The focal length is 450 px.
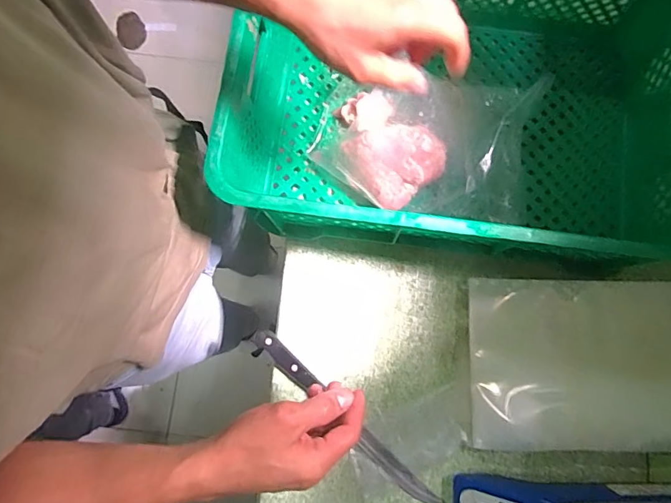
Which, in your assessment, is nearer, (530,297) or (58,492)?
(58,492)

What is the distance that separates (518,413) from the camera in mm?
513

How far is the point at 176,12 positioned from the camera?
59.33 inches

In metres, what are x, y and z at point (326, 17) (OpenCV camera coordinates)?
(-0.006, -0.166, 0.316)

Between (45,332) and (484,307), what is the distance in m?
0.447

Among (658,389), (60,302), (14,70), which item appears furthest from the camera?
(658,389)

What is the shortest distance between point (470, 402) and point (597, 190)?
1.069ft

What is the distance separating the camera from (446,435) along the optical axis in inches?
20.77

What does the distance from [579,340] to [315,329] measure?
0.325m

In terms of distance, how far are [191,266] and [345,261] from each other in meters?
0.193

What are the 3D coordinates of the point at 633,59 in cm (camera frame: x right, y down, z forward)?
(41.7, -26.8, 59.9)

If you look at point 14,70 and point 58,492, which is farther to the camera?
point 58,492

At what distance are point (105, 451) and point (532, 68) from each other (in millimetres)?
664

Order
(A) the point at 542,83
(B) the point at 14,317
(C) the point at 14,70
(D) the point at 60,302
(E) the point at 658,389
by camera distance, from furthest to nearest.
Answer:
(A) the point at 542,83
(E) the point at 658,389
(D) the point at 60,302
(B) the point at 14,317
(C) the point at 14,70

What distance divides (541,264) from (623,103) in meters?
0.266

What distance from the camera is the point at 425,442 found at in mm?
532

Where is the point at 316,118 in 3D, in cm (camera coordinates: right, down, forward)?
(-2.5, -18.1, 60.7)

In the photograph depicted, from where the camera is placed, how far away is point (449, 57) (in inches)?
14.13

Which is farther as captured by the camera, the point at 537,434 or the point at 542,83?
the point at 542,83

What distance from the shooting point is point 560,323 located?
537 millimetres

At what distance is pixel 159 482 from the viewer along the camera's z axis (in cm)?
34.0

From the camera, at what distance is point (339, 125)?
597 mm

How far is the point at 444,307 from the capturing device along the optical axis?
565 millimetres
